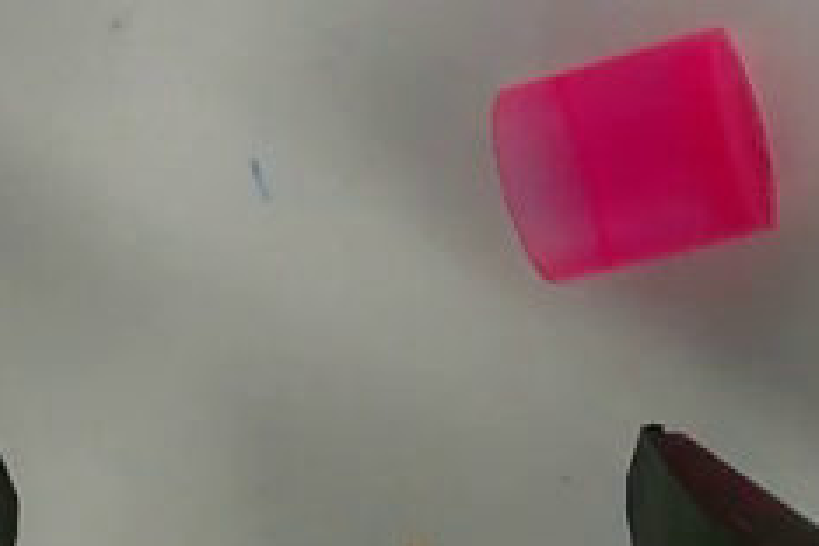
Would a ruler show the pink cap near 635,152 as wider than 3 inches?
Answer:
no
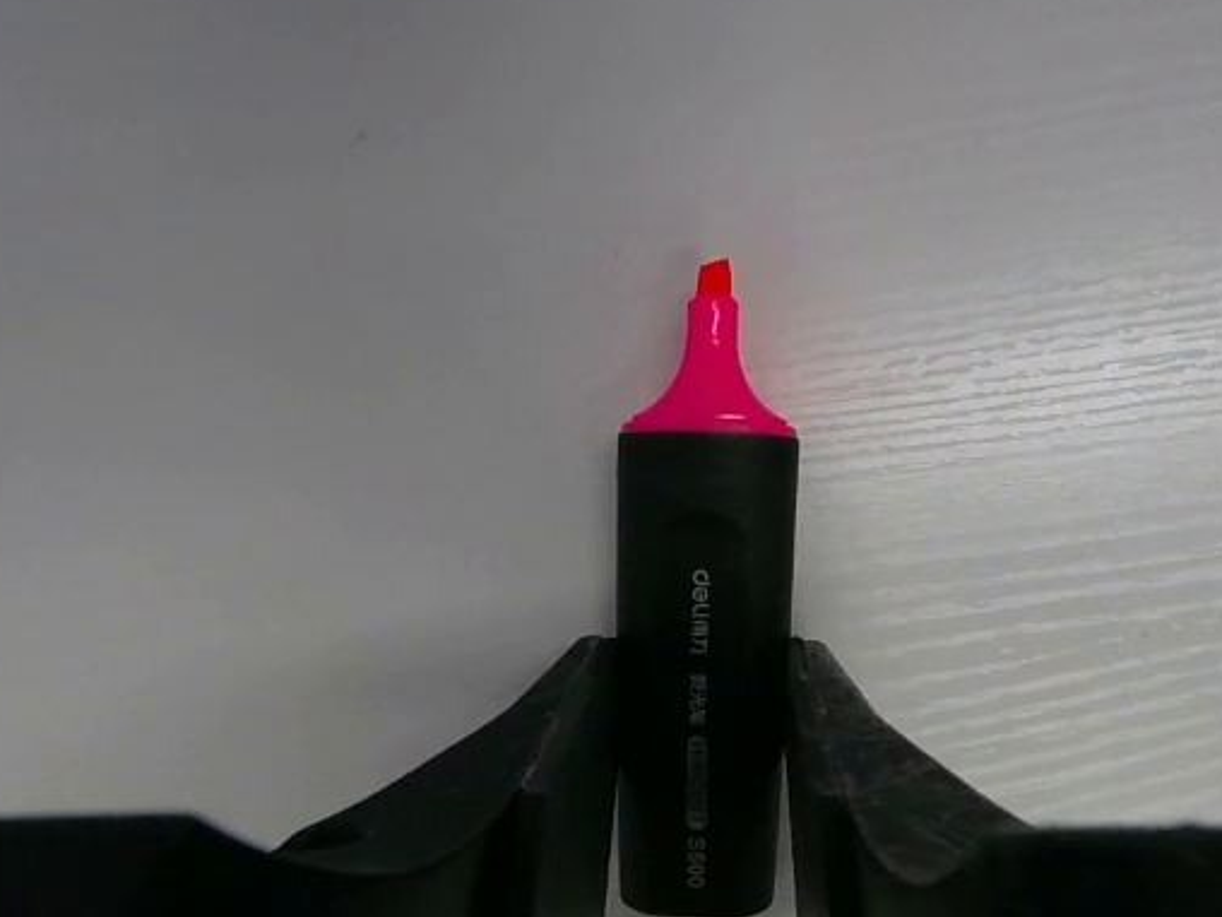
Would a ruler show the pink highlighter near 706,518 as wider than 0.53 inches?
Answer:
yes
